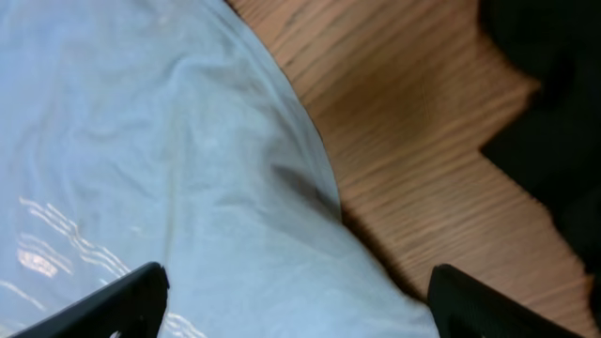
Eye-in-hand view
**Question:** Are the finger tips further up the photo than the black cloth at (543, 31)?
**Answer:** no

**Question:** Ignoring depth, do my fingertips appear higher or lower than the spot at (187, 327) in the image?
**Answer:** higher

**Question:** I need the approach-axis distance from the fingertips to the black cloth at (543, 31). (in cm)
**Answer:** 11.9 centimeters

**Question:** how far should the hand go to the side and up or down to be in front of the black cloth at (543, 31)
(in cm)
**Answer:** right: 14.0 centimeters; up: 7.0 centimeters

